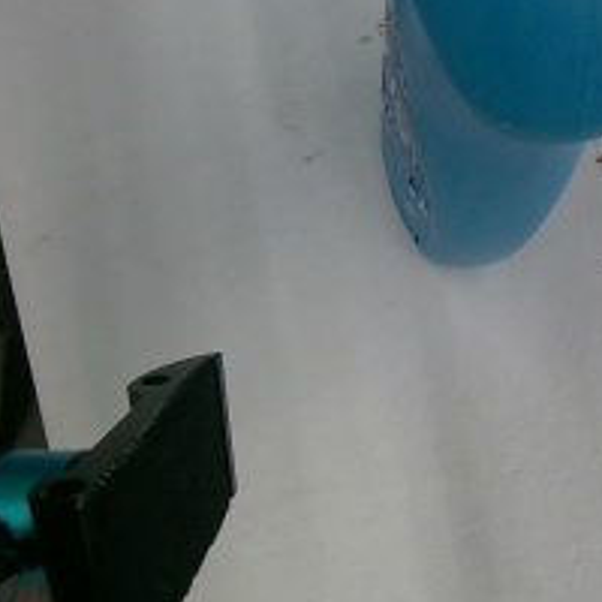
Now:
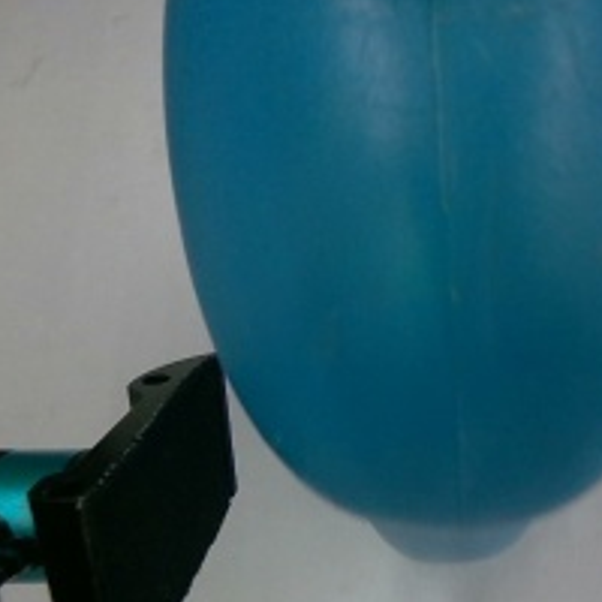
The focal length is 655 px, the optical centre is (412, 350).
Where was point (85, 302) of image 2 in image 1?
[122, 95]
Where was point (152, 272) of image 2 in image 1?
[176, 61]
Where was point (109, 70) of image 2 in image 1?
out of view
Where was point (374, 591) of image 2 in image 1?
[421, 301]
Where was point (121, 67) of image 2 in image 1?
out of view
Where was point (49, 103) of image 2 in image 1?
out of view
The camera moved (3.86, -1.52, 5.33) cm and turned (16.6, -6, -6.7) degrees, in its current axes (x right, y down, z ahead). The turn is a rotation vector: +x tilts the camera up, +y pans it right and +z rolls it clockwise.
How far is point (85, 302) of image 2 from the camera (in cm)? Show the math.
Match in image 1: (122, 95)
Lens distortion: small
Corrected for the turn = (122, 95) rotated by (-16.6, 6, 6.7) degrees = (235, 277)
Parallax in x = 235 - 85 = 150 px
Pixels from centre = 235 - 412 = -177 px
Depth = (focal length * move right - pixels from centre * move ahead) / parallax = (655 * 3.86 - (-177) * 5.33) / 150 = (2528.3 - (-943.41)) / 150 = 3471.71 / 150 = 23.1 cm
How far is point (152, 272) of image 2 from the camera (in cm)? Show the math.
Match in image 1: (176, 61)
Lens distortion: small
Corrected for the turn = (176, 61) rotated by (-16.6, 6, 6.7) degrees = (288, 253)
Parallax in x = 288 - 152 = 136 px
Pixels from centre = 288 - 412 = -124 px
Depth = (focal length * move right - pixels from centre * move ahead) / parallax = (655 * 3.86 - (-124) * 5.33) / 136 = (2528.3 - (-660.92)) / 136 = 3189.22 / 136 = 23.5 cm
